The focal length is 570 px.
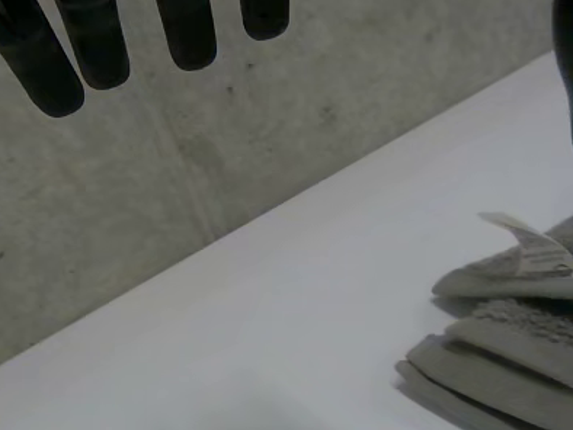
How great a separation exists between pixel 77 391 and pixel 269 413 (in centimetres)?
19.6

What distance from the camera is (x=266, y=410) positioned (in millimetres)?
330

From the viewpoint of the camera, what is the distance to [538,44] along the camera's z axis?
920 millimetres

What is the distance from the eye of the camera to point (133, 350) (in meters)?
0.47

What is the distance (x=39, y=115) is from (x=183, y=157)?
16.0 centimetres

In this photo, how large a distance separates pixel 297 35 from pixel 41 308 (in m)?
0.44

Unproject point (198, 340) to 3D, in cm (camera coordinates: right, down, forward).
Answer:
(-6.9, 9.9, 44.4)

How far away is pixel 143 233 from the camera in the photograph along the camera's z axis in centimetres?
64.6

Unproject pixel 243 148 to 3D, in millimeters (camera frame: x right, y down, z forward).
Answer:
(-53, -80, 697)

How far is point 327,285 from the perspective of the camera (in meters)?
0.44

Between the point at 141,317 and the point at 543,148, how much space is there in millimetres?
404

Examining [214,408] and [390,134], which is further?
[390,134]

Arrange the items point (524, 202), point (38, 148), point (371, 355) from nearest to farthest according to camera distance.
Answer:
point (371, 355) → point (524, 202) → point (38, 148)

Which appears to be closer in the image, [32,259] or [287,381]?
[287,381]

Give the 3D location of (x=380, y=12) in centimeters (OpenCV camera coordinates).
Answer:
(12.6, -27.2, 77.6)

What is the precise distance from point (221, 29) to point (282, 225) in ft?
0.80

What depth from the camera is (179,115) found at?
2.159 ft

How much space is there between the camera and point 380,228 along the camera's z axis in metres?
0.51

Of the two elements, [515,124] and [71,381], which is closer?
[71,381]

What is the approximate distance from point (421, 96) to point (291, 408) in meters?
0.60

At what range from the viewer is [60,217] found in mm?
604

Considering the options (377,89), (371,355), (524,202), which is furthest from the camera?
(377,89)

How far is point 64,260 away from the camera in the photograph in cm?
60.8
